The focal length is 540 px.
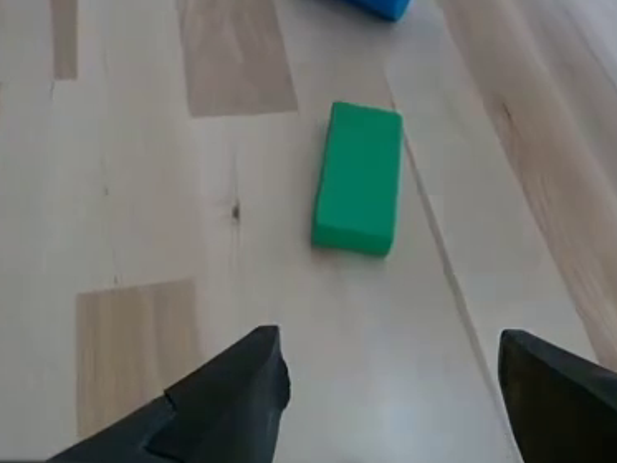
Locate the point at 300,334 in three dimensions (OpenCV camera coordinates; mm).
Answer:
(-3, 35, 183)

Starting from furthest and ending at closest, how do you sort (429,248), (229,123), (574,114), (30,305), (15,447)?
(574,114) > (229,123) > (429,248) > (30,305) > (15,447)

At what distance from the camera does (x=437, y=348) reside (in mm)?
185

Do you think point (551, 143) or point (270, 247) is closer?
point (270, 247)

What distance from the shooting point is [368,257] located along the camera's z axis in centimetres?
20.2

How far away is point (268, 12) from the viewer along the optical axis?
26.8cm

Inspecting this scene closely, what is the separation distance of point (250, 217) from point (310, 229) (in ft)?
0.07

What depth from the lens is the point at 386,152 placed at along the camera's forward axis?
0.694ft

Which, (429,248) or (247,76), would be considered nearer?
(429,248)

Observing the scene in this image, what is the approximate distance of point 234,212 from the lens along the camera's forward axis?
8.11 inches

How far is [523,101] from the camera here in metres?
0.25

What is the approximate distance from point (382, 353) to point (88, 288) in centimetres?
10.2

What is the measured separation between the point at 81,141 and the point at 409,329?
144 mm

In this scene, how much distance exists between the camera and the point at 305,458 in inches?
6.37

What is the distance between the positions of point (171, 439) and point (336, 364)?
12.0 centimetres

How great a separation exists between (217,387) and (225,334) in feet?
0.34

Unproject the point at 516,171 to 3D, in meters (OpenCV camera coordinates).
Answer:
(0.091, -0.026, 0.231)

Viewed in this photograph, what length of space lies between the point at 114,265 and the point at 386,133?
113mm

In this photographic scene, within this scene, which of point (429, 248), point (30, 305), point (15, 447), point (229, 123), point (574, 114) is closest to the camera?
point (15, 447)

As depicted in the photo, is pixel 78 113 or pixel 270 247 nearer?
pixel 270 247

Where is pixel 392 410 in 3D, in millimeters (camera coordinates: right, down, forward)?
(28, 58, 172)

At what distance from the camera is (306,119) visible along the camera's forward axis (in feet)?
0.77

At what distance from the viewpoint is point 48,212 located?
0.20 meters
